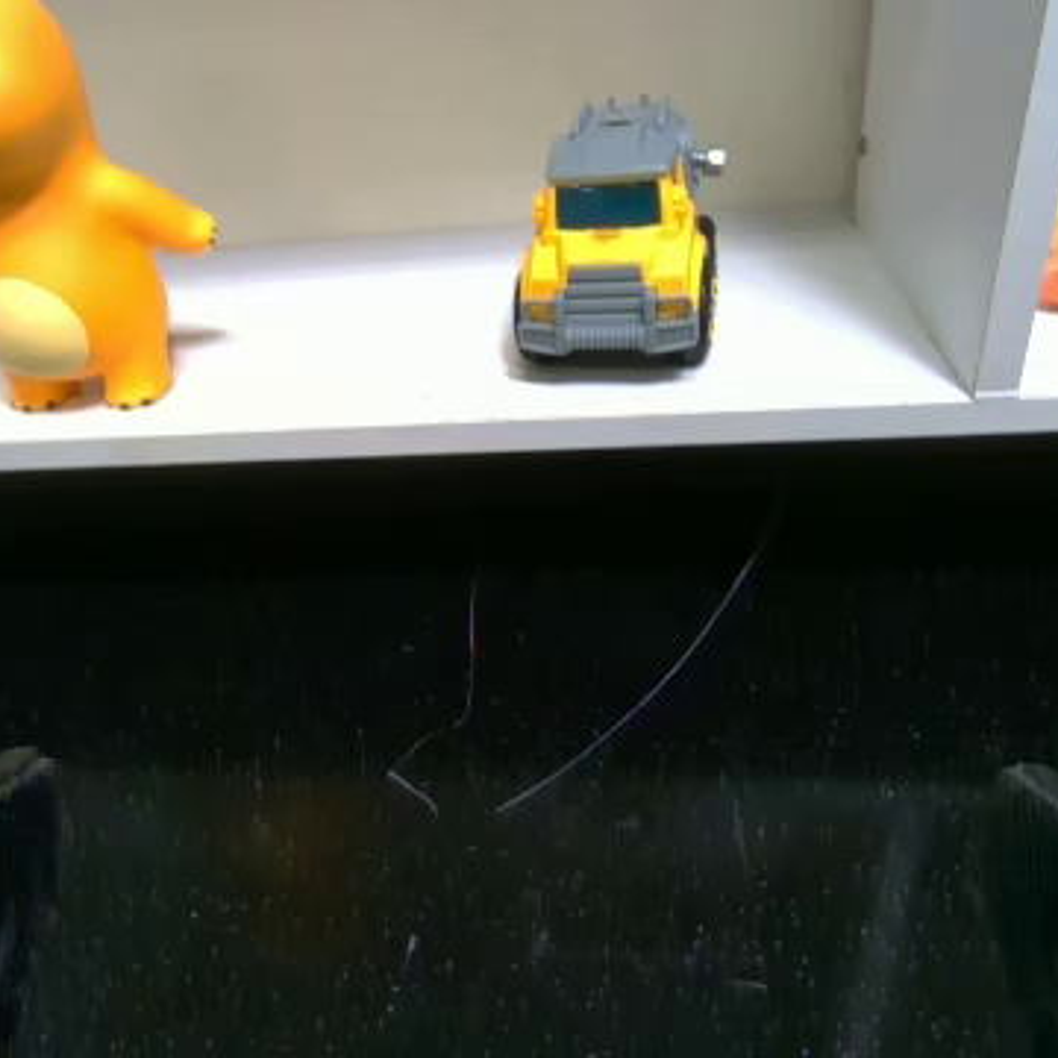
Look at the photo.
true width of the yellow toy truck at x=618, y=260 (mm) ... 55
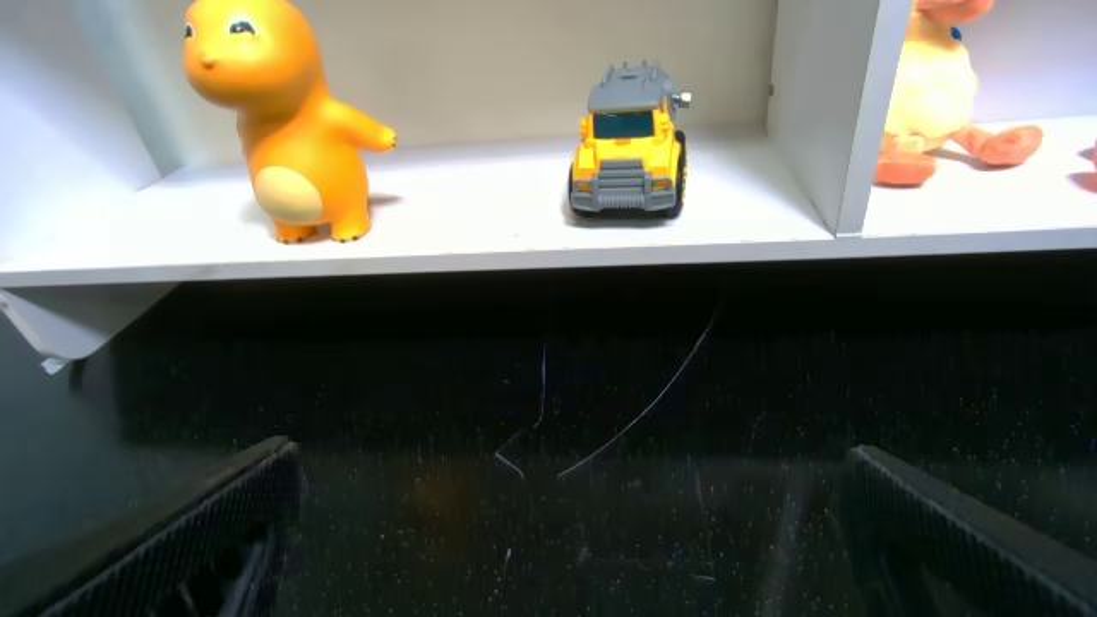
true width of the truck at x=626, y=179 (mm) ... 56
